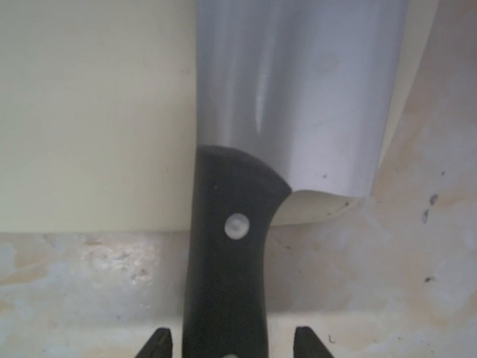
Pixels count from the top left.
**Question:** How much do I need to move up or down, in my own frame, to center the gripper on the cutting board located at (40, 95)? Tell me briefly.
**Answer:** About 0.078 m up.

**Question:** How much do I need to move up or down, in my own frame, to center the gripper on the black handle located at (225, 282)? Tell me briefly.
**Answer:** About 0.029 m up.

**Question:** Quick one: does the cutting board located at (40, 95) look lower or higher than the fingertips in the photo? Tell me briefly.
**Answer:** The cutting board located at (40, 95) is higher in the photo.

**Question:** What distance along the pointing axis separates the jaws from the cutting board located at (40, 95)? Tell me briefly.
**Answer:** The cutting board located at (40, 95) is 0.014 m ahead.

